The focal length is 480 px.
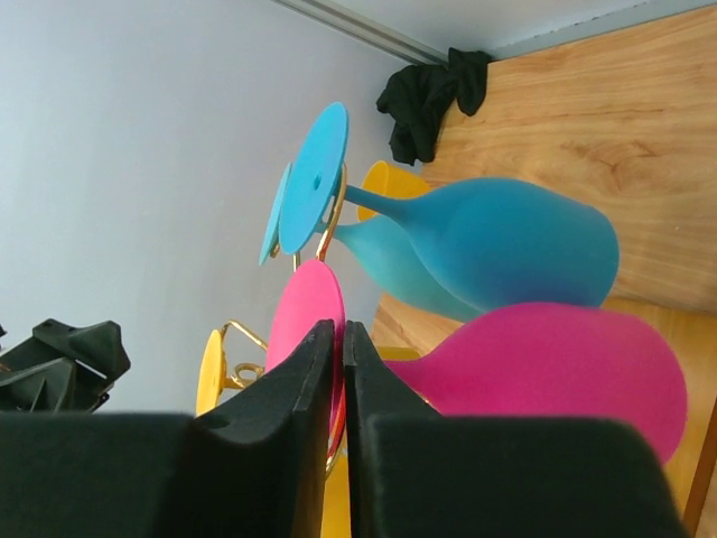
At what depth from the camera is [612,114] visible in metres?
0.502

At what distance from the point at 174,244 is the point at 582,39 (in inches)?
26.35

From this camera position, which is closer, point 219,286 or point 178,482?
point 178,482

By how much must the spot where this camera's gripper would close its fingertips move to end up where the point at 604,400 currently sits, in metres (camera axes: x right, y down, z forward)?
(0.103, 0.034, 0.041)

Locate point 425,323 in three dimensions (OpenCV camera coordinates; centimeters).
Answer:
(10.3, 8.4, 74.5)

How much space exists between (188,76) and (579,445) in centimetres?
84.1

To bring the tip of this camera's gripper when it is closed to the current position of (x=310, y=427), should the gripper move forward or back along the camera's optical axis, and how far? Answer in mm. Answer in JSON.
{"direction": "back", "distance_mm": 65}

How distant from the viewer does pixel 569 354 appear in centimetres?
19.7

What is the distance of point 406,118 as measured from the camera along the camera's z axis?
81.5cm

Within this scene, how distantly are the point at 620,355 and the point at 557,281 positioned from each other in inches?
2.22

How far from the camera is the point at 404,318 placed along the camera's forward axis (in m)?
0.802

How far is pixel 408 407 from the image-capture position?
0.081 m

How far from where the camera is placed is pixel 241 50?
0.774 metres

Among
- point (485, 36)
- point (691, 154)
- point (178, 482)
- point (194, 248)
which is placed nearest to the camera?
point (178, 482)

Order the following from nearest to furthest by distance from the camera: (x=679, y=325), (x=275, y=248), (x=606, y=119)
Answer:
(x=275, y=248), (x=679, y=325), (x=606, y=119)

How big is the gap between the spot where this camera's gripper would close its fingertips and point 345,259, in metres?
0.766

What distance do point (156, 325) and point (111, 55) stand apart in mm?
435

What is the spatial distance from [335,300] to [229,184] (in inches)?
28.18

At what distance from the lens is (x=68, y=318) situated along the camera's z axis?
2.569ft

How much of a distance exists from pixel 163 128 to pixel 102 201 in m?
0.150

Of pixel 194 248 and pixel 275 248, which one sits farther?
pixel 194 248

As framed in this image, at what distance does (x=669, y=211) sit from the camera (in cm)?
42.1

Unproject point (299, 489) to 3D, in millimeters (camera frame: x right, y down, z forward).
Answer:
(-9, 32, 70)

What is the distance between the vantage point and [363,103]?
863mm

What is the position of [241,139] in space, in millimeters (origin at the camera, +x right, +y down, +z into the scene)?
(-197, -218, 807)

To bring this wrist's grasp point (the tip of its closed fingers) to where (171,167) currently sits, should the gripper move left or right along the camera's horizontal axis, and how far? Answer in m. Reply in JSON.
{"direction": "left", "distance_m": 0.298}

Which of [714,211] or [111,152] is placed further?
[111,152]
